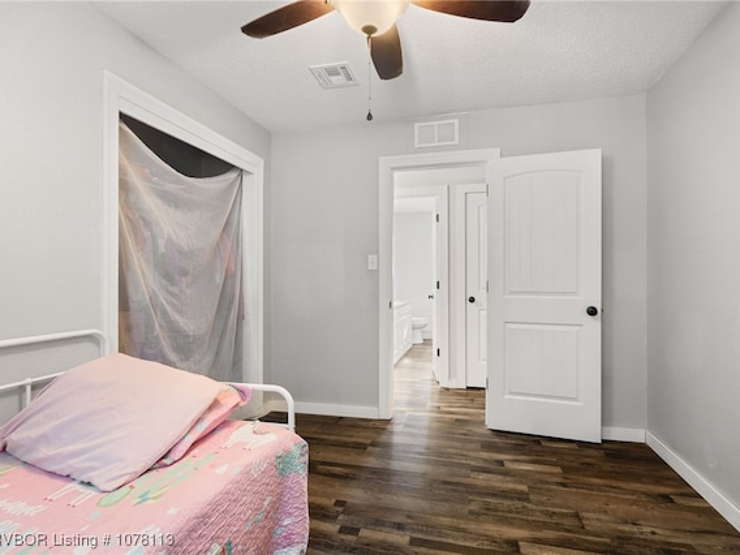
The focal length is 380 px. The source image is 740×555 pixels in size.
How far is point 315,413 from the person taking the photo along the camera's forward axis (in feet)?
10.6

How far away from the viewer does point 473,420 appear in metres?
3.03

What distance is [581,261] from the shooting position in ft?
8.52

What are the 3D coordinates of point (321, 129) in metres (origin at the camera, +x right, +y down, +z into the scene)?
(-0.41, -1.27, 3.26)

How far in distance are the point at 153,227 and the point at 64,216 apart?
0.53 meters

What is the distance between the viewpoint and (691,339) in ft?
6.68

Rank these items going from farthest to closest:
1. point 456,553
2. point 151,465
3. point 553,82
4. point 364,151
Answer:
1. point 364,151
2. point 553,82
3. point 456,553
4. point 151,465

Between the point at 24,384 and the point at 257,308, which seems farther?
the point at 257,308

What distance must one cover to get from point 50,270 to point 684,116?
3.34 m

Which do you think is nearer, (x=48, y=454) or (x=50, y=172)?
(x=48, y=454)

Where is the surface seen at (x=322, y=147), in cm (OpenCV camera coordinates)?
(-40, -111, 326)

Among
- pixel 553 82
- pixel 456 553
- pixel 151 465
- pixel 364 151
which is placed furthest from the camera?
pixel 364 151

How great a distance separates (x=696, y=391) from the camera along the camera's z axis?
199cm

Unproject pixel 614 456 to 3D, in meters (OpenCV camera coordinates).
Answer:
(1.59, 1.16, 2.36)

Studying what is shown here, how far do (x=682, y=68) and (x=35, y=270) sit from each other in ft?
11.3

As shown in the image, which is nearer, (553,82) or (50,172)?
(50,172)

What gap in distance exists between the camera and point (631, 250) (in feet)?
8.53

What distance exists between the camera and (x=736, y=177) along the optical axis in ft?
5.51

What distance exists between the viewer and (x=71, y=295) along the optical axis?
5.73 feet

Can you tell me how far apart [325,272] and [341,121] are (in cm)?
127

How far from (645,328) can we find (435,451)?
67.5 inches

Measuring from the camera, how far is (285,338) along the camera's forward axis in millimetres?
3352

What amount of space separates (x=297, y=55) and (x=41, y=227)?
61.2 inches
